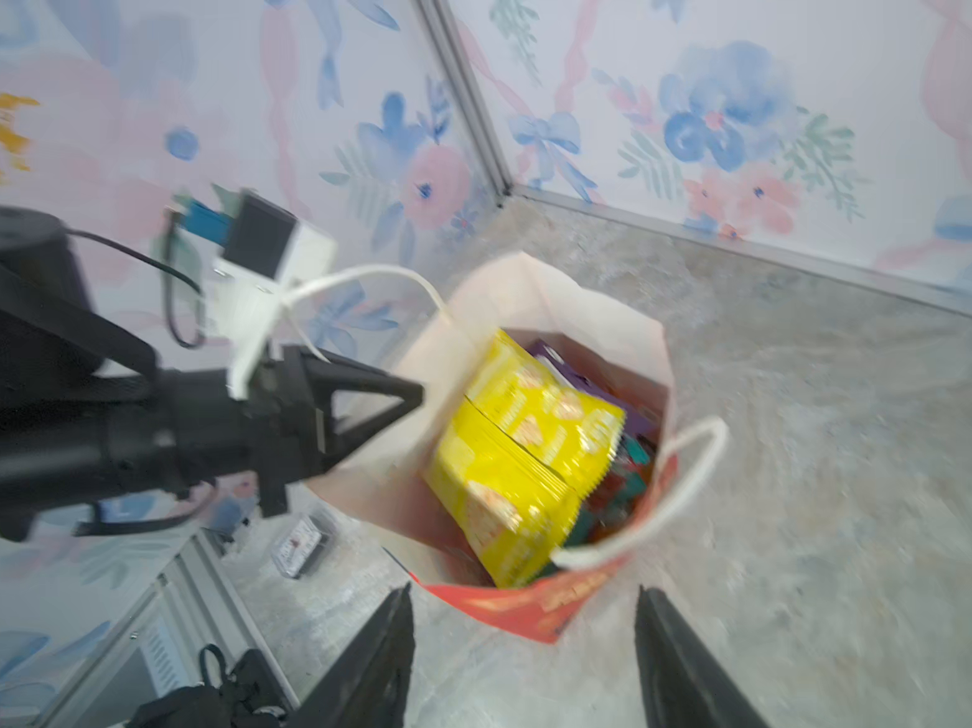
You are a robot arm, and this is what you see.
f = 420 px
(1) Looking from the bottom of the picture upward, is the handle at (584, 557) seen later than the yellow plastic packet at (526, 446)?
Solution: No
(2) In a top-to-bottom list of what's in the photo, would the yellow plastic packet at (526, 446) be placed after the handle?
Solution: No
